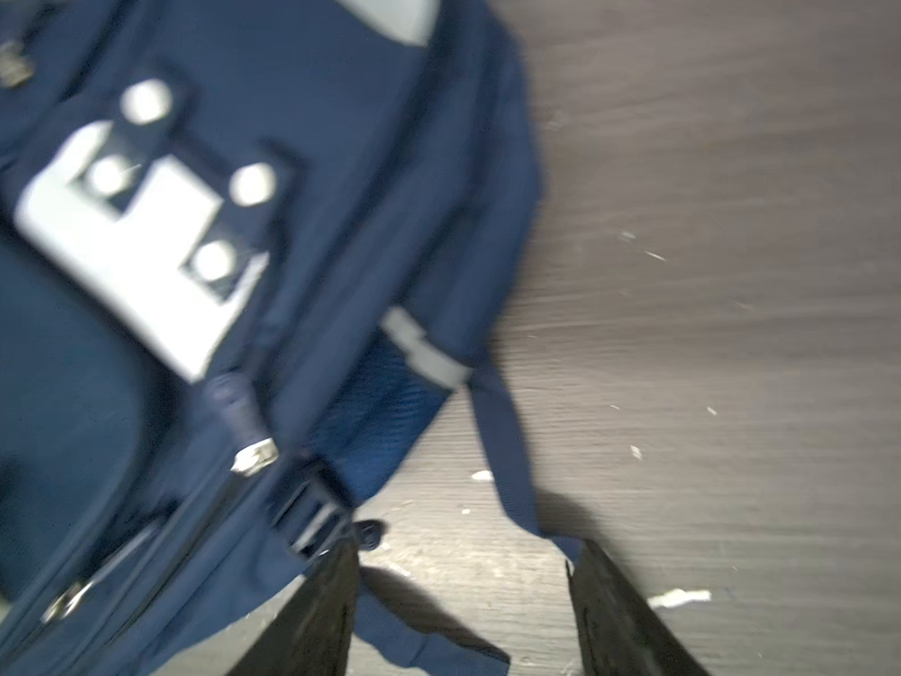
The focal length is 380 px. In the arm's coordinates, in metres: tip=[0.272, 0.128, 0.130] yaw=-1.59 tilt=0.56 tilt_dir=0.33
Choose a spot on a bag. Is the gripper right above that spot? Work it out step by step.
Bag: pixel (262, 165)
Going straight down, the gripper lands at: (513, 447)
Gap right in the picture: about -0.086 m
Gap up in the picture: about 0.115 m
Picture right, in the arm's axes = (cos(yaw), sin(yaw)) = (cos(-1.59), sin(-1.59)) = (-0.019, -1.000)
Picture up, in the arm's axes = (-sin(yaw), cos(yaw)) = (1.000, -0.019)
Move = gap right * picture right + gap up * picture up = -0.086 * (-0.019, -1.000) + 0.115 * (1.000, -0.019) = (0.117, 0.084) m
Goal = tip + move = (0.272, 0.128) + (0.117, 0.084) = (0.389, 0.212) m
Distance to move = sqrt(0.117^2 + 0.084^2) = 0.144 m
Lined up (within 0.02 m)? 0.144 >= 0.02, so no
